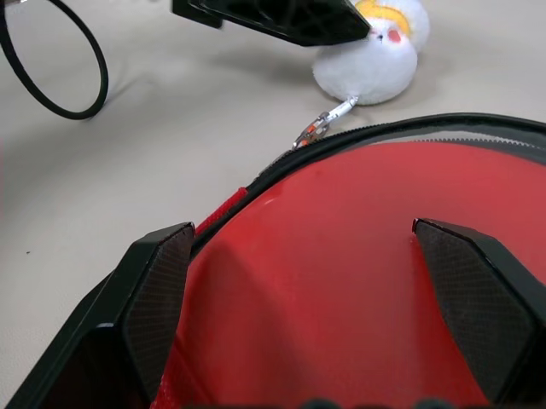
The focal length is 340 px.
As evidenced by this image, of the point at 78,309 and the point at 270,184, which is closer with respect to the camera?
the point at 78,309

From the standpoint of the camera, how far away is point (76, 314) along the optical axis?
0.197ft

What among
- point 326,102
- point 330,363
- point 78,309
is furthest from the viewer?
point 326,102

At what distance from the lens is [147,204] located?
16.7 centimetres

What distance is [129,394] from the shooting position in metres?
0.064

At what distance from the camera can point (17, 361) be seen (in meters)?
0.124

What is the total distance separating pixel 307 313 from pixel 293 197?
4.1cm

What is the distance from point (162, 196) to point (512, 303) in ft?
0.483

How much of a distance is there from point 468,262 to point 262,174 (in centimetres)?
7.9

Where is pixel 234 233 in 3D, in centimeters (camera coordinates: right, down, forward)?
(-1.2, 1.0, 11.4)

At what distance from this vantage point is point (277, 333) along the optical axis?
0.303ft

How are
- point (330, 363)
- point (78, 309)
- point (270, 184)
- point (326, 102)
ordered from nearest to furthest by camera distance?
point (78, 309), point (330, 363), point (270, 184), point (326, 102)

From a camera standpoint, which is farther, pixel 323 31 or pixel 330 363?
pixel 323 31

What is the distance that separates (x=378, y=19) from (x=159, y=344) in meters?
0.177

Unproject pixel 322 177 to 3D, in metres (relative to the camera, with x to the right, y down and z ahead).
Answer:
(0.020, -0.010, 0.122)

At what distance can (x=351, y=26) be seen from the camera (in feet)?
0.528

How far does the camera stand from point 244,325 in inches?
3.71

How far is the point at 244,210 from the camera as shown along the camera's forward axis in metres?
0.120

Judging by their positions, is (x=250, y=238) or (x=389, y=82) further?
(x=389, y=82)

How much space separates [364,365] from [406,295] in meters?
0.023

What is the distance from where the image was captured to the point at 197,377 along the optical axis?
3.39 inches

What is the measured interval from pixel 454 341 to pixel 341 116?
130mm

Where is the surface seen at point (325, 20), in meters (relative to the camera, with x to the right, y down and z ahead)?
(0.027, -0.088, 0.160)
